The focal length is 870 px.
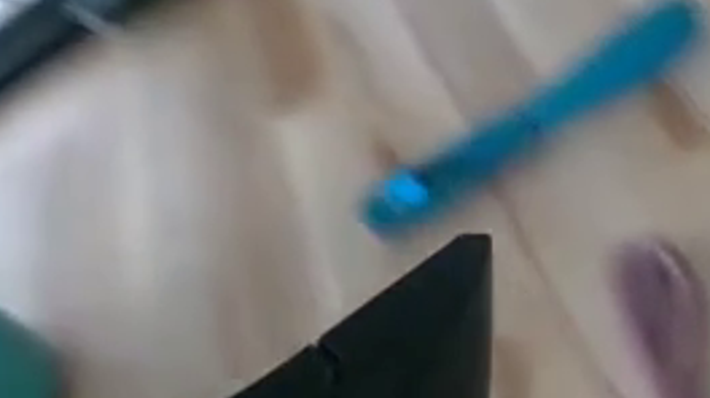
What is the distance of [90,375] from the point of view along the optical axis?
0.46 meters

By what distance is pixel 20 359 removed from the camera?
450 millimetres

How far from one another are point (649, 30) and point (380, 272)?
154mm

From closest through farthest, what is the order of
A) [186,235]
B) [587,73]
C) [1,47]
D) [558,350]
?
1. [558,350]
2. [587,73]
3. [186,235]
4. [1,47]

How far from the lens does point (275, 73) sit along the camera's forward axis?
1.669 feet

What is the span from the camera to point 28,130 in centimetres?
63.7

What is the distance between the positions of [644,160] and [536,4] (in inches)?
4.67

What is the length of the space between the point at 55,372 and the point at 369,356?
42.8 cm

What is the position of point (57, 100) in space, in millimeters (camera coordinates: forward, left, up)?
(635, 191, 67)

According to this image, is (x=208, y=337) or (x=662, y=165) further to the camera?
(x=208, y=337)

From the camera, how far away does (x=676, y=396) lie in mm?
267

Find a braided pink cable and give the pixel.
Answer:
[671, 375]

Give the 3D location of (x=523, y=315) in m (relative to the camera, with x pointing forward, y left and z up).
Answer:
(0.329, -0.064, -0.044)

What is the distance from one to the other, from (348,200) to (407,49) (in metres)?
0.09

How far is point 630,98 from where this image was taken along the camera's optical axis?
351 millimetres

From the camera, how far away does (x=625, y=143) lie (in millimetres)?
341

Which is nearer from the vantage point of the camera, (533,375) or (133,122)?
(533,375)

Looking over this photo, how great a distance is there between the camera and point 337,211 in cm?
42.1
